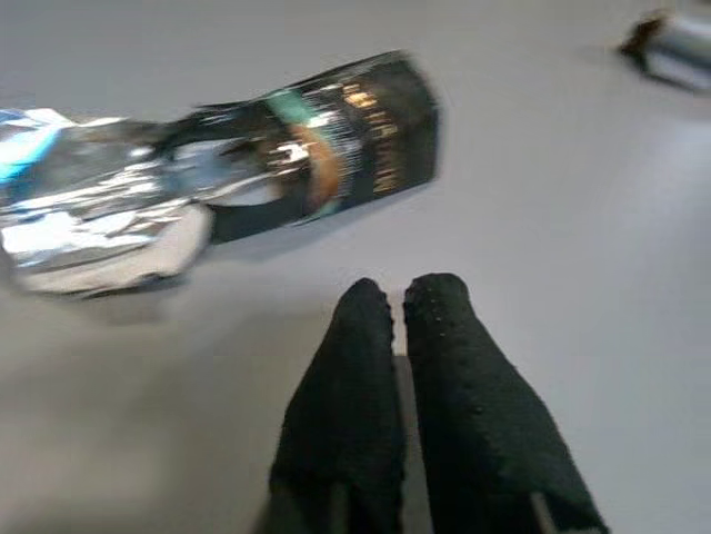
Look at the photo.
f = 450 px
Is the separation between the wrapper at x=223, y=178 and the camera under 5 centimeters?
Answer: No
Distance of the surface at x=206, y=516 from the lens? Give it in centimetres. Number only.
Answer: 7.8
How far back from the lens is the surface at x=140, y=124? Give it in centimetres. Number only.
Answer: 12.6
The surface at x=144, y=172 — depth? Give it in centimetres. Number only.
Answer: 11.6
